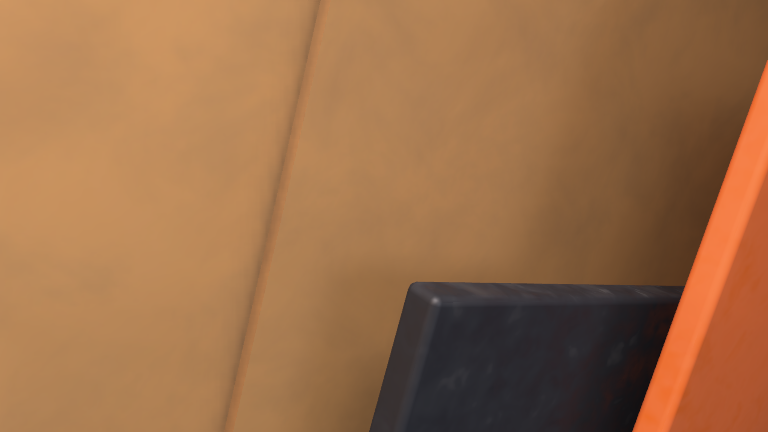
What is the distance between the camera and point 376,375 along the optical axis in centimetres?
89.7

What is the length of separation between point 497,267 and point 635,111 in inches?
12.33

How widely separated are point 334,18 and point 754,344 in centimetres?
62.2

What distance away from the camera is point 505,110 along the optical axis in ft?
2.875

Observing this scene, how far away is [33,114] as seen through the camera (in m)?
0.594

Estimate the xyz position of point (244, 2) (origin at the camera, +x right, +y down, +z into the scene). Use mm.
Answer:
(-132, -202, 666)

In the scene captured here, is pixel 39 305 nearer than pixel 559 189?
Yes

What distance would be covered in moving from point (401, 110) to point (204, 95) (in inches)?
8.74

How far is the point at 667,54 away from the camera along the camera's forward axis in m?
1.025

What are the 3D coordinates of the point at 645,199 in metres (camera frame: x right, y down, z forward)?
(0.413, -0.026, 1.111)

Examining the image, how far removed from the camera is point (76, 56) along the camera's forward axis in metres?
0.599

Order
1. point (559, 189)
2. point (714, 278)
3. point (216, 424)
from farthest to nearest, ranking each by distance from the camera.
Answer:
1. point (559, 189)
2. point (216, 424)
3. point (714, 278)

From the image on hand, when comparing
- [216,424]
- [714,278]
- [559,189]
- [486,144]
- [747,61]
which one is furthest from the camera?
[747,61]

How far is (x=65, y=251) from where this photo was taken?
0.646 metres

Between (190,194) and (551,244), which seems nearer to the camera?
(190,194)

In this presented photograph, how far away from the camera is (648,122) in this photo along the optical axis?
1051 millimetres

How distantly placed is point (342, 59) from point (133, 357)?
1.222ft

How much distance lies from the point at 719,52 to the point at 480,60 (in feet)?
1.627

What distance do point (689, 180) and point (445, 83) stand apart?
57.1 centimetres

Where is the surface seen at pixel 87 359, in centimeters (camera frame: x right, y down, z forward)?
(-29.2, 14.1, 69.2)

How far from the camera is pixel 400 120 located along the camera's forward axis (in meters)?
0.789

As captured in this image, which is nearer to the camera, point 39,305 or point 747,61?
point 39,305

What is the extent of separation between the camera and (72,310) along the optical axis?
667 mm
